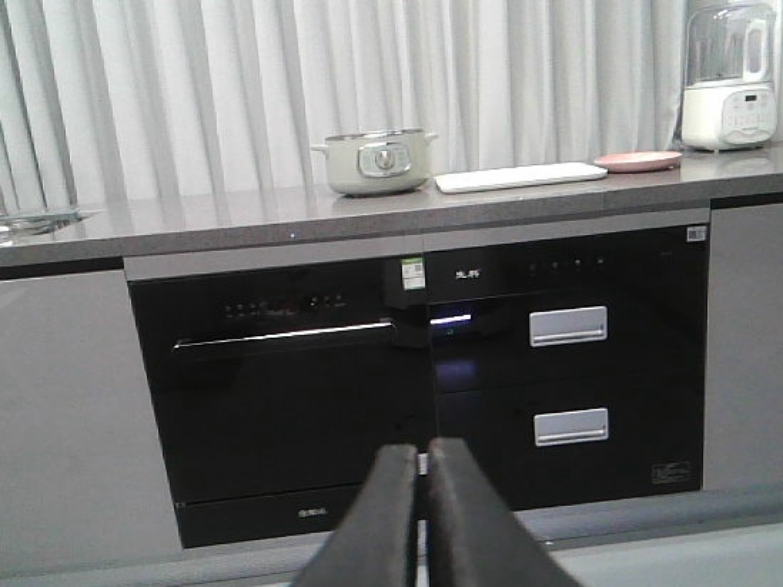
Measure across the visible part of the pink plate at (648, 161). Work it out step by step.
Actual span ≈ 20.0 cm
Opposite edges: (594, 161), (679, 161)
Span in the image = 679 − 594 = 85 px
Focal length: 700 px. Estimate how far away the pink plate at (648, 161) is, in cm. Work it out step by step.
Distance from the camera = focal length × actual span ÷ span in the image = 700 × 20.0 ÷ 85 = 164.7 cm
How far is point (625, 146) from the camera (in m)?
2.030
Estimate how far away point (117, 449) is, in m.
1.499
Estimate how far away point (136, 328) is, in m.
1.426
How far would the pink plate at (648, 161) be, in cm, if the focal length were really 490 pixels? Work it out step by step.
Distance from the camera = focal length × actual span ÷ span in the image = 490 × 20.0 ÷ 85 = 115.3 cm
